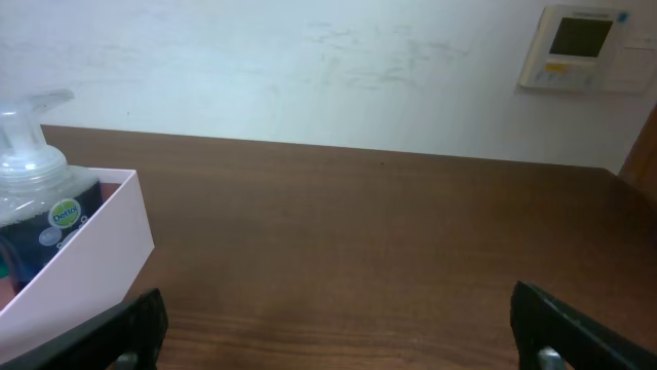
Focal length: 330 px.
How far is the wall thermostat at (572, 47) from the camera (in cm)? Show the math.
Actual size ≈ 14.2 cm
Opposite edges: (532, 45), (619, 51)
Size in pixels = √((619 − 532)² + (51 − 45)²) = 87 px
Distance from the camera = focal length × actual size ÷ size in pixels = 330 × 14.2 ÷ 87 = 53.9 cm
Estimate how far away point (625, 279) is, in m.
0.371
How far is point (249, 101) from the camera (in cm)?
59.5
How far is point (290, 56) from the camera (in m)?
0.558
